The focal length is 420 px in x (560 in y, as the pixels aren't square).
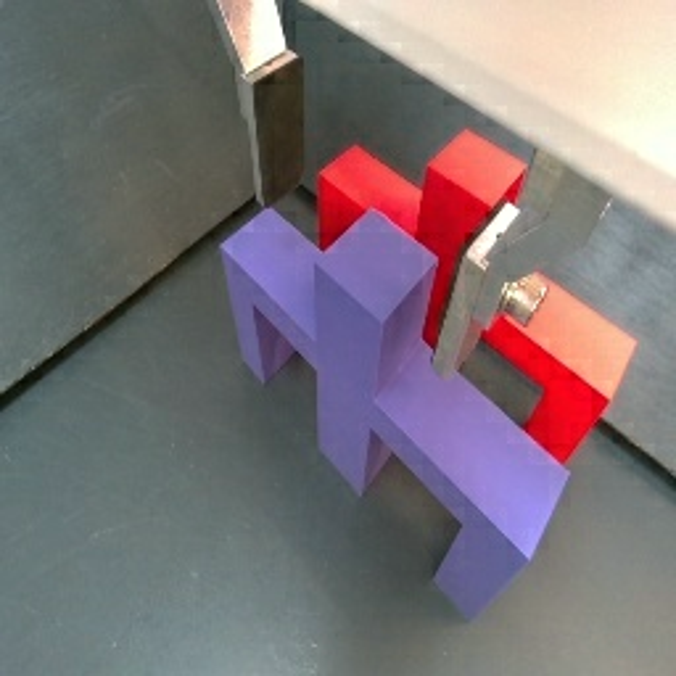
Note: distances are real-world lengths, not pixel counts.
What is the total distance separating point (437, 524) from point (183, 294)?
18.6 centimetres

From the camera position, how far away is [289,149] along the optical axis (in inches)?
6.28

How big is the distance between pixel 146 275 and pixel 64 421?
80 millimetres

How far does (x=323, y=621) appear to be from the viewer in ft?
0.583

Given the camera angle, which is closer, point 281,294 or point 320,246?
point 281,294

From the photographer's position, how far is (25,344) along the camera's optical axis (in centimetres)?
22.6

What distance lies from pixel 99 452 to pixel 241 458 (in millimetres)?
74

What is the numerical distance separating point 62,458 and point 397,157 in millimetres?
243

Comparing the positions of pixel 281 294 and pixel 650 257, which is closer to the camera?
pixel 281 294

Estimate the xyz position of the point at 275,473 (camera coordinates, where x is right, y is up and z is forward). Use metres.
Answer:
(-0.027, -0.051, 0.210)

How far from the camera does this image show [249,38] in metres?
0.136

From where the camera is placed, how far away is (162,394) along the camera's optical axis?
23.1cm

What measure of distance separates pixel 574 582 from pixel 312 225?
0.225 metres

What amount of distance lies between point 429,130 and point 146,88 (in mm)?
183

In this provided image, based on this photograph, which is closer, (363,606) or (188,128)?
(363,606)

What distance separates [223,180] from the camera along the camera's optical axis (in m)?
0.294

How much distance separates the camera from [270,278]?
18.2cm

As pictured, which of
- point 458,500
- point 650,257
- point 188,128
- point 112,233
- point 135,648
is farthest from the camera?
point 188,128

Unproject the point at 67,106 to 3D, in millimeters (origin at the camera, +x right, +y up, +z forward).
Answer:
(-153, 102, 238)

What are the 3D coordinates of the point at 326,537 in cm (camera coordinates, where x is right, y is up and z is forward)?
(-0.2, -7.0, 19.6)

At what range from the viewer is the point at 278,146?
155mm

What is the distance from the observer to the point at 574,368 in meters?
0.161

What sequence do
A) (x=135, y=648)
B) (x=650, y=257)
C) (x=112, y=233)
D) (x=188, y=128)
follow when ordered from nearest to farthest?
(x=135, y=648), (x=650, y=257), (x=112, y=233), (x=188, y=128)
